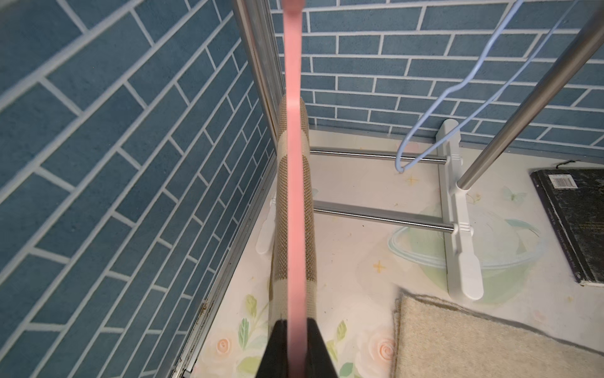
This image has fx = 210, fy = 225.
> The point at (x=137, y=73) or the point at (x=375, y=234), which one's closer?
The point at (x=137, y=73) is nearer.
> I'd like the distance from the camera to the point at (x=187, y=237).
The point at (x=187, y=237) sits about 406 mm away.
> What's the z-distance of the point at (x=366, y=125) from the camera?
That's 613 mm.
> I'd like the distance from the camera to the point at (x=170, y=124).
Its depth is about 321 mm.
